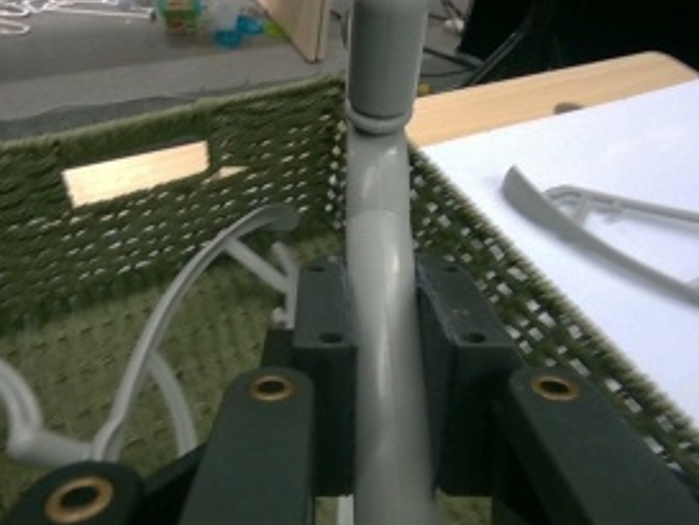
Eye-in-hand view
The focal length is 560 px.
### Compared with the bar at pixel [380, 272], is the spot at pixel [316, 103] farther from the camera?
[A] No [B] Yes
B

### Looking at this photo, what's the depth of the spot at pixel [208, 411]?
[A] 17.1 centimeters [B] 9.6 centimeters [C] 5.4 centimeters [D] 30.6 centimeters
D

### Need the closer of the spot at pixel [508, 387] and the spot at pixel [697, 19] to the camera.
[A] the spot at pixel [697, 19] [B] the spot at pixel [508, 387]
B

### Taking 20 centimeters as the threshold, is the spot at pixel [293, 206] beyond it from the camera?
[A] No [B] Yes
B

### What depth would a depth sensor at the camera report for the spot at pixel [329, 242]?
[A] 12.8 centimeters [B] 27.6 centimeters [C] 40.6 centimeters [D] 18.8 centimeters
C

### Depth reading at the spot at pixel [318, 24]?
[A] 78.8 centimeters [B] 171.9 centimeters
B

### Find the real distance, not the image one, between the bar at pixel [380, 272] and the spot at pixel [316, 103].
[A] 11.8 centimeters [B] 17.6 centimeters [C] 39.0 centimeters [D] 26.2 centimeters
D

